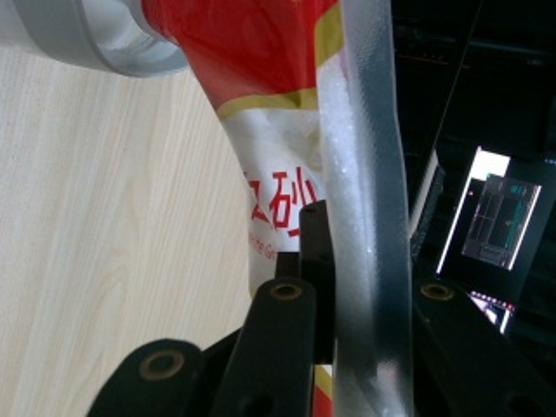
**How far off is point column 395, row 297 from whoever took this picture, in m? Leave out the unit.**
0.068

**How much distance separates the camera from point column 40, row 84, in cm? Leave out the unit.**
23.6

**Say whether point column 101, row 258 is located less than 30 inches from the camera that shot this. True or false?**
True.

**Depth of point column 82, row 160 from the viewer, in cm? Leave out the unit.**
27.4

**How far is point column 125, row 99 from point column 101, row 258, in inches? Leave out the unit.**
5.0

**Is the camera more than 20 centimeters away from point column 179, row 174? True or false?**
True.

